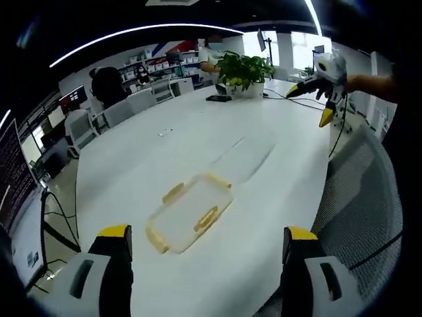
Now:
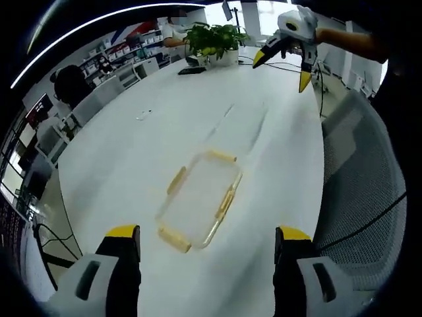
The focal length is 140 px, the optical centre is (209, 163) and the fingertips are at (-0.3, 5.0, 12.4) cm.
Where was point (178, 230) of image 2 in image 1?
[162, 234]
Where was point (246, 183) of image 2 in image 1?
[234, 208]
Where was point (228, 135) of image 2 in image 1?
[231, 164]
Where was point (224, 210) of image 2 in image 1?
[204, 226]
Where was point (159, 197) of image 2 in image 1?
[156, 203]
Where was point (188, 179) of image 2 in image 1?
[185, 195]
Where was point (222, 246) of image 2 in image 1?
[195, 256]
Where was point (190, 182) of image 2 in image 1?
[186, 198]
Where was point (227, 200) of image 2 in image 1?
[208, 218]
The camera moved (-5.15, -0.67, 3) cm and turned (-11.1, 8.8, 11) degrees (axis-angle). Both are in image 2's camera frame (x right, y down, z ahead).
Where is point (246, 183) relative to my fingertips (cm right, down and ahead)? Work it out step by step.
Same point in image 1: (234, 208)
Lens distortion: small
With the camera's turn undone = (234, 208) rotated by (11.1, -8.8, -11) degrees = (217, 176)
Disparity in x = 217 − 246 = -29 px
Pixels from centre = 217 − 209 = 8 px
Depth = (focal length × move right − pixels from centre × move ahead) / disparity = (140 × (-5.15) − 8 × 3) / (-29) = (-721 − 24) / (-29) = -745 / (-29) = 25.7 cm
Right of the camera ≈ 7.0 cm
Down from the camera ≈ 3.7 cm
Offset = (right, down, depth) − fingertips = (7.0, 3.7, 25.7) − (-0.3, 5.0, 12.4) = (7.3, -1.3, 13.3) cm
Would closing now pinch that exact spot? no
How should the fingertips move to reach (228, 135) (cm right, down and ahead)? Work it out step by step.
Same point in image 1: (231, 164)
Lens distortion: small
With the camera's turn undone = (231, 164) rotated by (11.1, -8.8, -11) degrees = (207, 135)
Disparity in x = 207 − 228 = -21 px
Pixels from centre = 207 − 209 = -2 px
Depth = (focal length × move right − pixels from centre × move ahead) / disparity = (140 × (-5.15) − (-2) × 3) / (-21) = (-721 − (-6)) / (-21) = -715 / (-21) = 34.0 cm
Right of the camera ≈ 4.8 cm
Down from the camera ≈ -6.9 cm
Offset = (right, down, depth) − fingertips = (4.8, -6.9, 34.0) − (-0.3, 5.0, 12.4) = (5.1, -11.9, 21.6) cm
Would closing now pinch that exact spot? no
